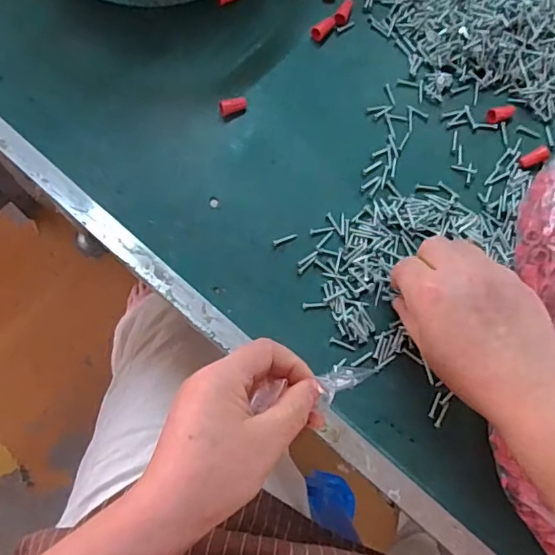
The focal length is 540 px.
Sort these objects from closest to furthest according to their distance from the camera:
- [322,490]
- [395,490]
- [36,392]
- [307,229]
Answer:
[395,490] → [307,229] → [322,490] → [36,392]

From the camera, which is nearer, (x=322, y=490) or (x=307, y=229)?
(x=307, y=229)

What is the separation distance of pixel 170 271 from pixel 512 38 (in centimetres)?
34.6

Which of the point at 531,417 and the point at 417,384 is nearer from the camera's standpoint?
the point at 531,417

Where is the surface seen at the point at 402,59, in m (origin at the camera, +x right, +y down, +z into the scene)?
(0.108, -0.189, 0.475)

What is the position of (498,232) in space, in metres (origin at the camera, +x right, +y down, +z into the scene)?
(0.176, -0.036, 0.441)

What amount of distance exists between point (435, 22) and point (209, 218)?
0.261 metres

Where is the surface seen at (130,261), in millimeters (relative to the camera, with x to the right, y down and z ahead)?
(-115, -12, 416)

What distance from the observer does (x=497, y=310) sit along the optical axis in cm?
33.5

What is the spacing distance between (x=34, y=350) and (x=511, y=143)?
0.988 meters

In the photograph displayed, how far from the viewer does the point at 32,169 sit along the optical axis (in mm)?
428

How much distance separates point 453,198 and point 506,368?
0.177m

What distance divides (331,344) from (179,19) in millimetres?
312

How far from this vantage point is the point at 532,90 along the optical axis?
475 millimetres

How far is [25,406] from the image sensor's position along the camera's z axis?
108.4 centimetres

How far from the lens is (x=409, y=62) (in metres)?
0.474

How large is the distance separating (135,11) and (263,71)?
128mm

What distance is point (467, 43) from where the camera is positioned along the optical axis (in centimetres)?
46.7

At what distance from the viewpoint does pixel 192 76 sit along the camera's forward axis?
463 millimetres

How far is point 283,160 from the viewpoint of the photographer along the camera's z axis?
448mm

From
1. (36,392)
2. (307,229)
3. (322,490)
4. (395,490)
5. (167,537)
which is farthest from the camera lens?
(36,392)

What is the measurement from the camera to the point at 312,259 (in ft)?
1.405

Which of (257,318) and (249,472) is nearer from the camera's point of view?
(249,472)
